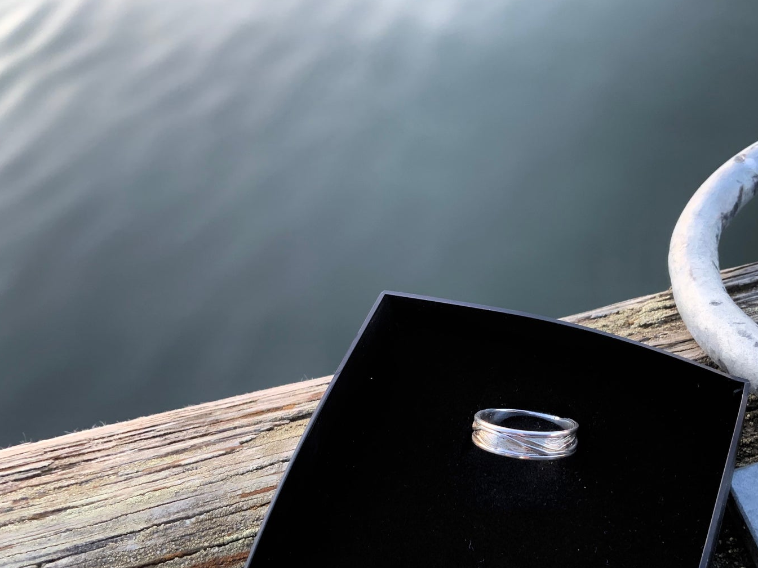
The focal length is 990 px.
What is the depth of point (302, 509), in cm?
18.1
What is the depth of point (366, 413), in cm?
19.9
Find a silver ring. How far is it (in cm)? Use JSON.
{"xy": [524, 438], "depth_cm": 18.8}
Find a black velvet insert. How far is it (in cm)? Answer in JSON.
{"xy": [497, 526], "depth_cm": 18.3}
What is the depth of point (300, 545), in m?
0.178
